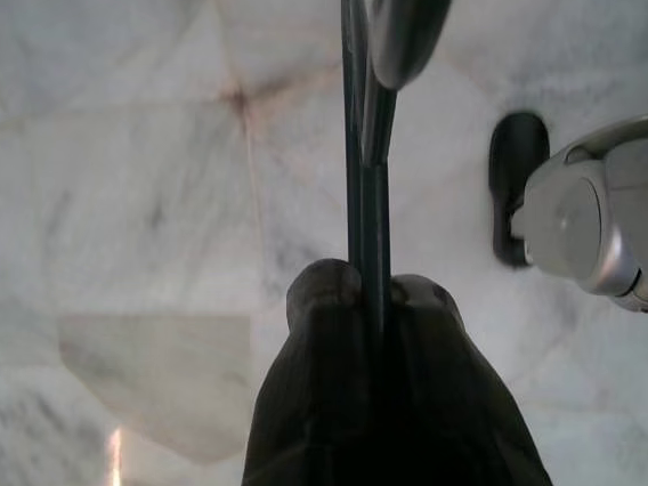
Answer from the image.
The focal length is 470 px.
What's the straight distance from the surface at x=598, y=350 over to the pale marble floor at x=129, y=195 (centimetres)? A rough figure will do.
Roughly 70 centimetres.
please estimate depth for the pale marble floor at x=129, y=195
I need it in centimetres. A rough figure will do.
Roughly 70 centimetres.
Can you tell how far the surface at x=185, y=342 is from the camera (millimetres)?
Roughly 729 millimetres.
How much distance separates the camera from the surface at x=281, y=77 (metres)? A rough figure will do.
Roughly 0.63 metres.
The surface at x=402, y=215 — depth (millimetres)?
Roughly 629 millimetres.
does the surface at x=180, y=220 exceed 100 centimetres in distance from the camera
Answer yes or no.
No.
